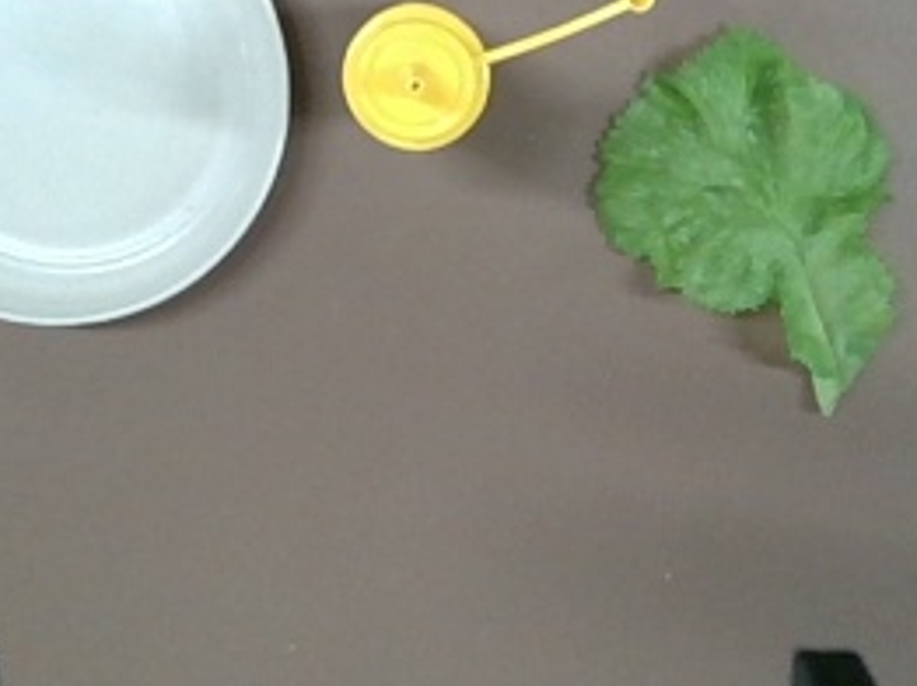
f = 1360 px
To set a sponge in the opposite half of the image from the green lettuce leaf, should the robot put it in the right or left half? left
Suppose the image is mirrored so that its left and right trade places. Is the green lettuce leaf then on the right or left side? left
